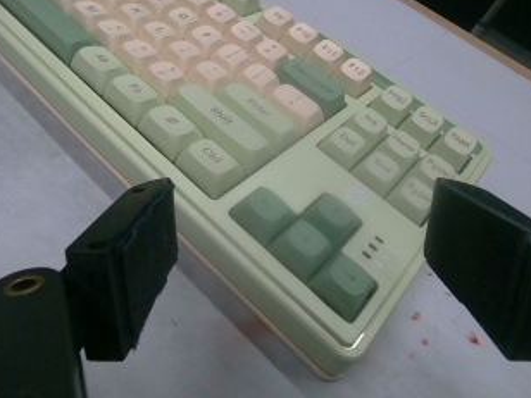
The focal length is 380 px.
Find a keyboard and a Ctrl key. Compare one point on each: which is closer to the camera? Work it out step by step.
Keyboard: pixel (219, 99), depth ≈ 17.1 cm
Ctrl key: pixel (207, 164), depth ≈ 14.2 cm
Depths: 14.2 < 17.1
Answer: Ctrl key
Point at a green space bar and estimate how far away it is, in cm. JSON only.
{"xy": [35, 9], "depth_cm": 17.3}
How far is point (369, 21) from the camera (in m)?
0.348
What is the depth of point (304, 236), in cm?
13.3
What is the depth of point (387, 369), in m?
0.142
